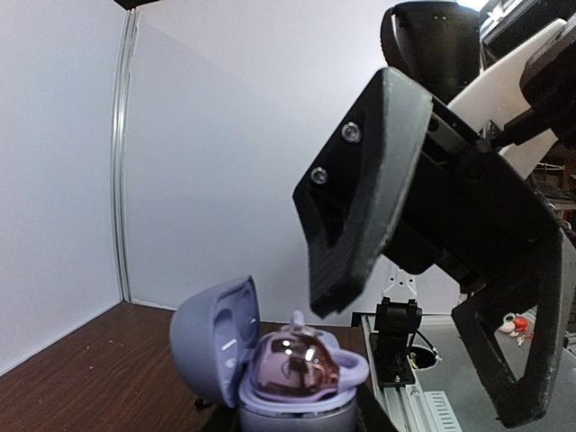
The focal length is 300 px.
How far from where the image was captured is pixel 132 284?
33.74 inches

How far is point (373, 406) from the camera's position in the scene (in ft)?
0.23

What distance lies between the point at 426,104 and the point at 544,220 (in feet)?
0.23

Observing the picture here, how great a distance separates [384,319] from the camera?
1.697ft

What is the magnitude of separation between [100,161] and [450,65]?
0.89 m

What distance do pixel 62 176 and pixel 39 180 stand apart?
0.257ft

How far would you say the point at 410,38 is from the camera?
0.470 feet

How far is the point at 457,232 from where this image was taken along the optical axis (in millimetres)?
121

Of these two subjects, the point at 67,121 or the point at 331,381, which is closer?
the point at 331,381

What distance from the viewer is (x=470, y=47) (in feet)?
0.44

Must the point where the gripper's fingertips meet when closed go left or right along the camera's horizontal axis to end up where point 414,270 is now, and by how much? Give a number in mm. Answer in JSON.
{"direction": "right", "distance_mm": 55}

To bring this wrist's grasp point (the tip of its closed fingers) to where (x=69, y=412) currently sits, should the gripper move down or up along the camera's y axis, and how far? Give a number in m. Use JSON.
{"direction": "down", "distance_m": 0.251}

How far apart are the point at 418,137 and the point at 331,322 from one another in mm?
763

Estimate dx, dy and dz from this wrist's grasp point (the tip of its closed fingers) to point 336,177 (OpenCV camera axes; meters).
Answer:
(0.014, -0.070, 0.018)

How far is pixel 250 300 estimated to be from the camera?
0.09 metres

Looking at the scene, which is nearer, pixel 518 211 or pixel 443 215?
pixel 518 211

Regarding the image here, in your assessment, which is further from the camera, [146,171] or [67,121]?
[146,171]

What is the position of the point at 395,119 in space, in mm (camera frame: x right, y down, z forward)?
(28, -29, 78)

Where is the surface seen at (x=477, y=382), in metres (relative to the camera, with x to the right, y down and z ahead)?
(0.342, 0.297, 0.448)

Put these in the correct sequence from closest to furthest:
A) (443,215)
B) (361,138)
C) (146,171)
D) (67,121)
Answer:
(361,138) → (443,215) → (67,121) → (146,171)

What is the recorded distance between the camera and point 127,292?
0.85m

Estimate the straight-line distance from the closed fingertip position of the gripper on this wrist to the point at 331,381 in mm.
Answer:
31

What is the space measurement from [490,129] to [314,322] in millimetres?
723

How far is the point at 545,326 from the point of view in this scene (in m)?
0.07

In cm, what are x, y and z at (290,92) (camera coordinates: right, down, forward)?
(-1.6, -34.1, 73.0)

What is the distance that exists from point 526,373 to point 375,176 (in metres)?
0.08

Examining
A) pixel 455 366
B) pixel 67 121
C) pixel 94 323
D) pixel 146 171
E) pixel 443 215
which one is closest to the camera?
pixel 443 215
